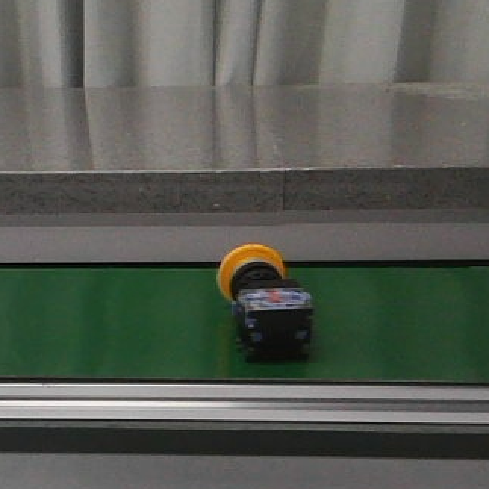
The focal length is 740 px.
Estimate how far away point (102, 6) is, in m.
1.185
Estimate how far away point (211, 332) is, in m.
0.403
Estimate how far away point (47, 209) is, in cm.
67.2
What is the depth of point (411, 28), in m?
1.194
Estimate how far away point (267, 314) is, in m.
0.361
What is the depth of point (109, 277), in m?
0.478
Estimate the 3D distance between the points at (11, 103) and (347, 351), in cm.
104.7
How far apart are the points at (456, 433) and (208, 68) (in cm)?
92.8
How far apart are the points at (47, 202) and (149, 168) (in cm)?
9.5
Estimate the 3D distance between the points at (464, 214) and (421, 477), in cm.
35.4
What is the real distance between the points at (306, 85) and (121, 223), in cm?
68.8
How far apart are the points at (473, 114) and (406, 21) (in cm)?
19.1
